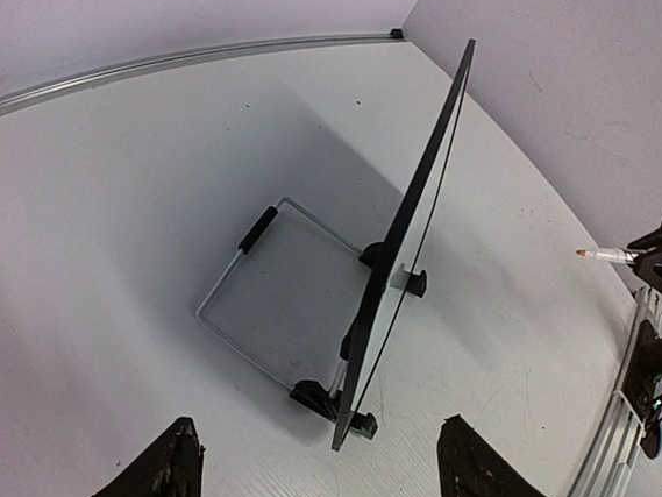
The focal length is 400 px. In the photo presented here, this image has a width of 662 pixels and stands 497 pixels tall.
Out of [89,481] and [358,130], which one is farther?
[358,130]

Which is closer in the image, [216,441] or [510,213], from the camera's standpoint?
[216,441]

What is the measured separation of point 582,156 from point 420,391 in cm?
56.5

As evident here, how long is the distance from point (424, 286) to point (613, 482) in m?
0.38

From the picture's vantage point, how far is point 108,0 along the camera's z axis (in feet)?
1.15

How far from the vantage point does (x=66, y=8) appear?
32.0cm

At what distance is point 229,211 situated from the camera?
36.9cm

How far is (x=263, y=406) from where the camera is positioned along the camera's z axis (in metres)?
0.29

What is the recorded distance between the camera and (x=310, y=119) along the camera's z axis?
0.49m

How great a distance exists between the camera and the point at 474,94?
2.458 ft

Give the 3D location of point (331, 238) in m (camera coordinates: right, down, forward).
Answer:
(0.000, -0.011, 0.399)

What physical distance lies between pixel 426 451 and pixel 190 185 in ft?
1.09

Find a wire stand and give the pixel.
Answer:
(253, 300)

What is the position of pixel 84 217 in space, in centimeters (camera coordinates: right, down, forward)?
(-22.0, -2.6, 30.5)

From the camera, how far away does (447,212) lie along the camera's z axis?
49.2 centimetres

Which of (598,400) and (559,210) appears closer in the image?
(598,400)

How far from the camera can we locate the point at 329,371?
12.77 inches

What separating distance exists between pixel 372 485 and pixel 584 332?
0.40 meters
